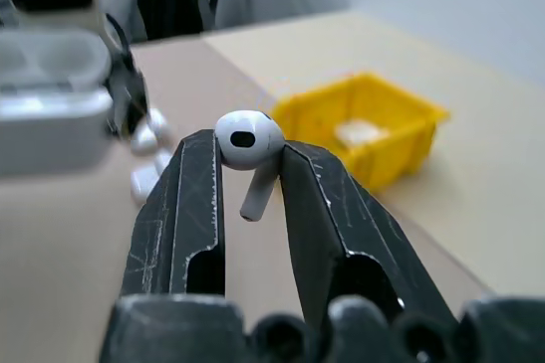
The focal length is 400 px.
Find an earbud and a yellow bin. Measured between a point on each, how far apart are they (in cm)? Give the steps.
Earbud: at (251, 139), depth ≈ 9.6 cm
Yellow bin: at (311, 116), depth ≈ 43.4 cm
Gap in the image plane ≈ 9.4 cm
Depth gap = 43.4 - 9.6 = 33.8 cm
Distance = √(gap in the image plane² + depth gap²) = √(9.4² + 33.8²) = 35.1 cm
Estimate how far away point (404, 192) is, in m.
0.385
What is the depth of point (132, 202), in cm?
38.6
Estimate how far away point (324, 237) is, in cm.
6.4
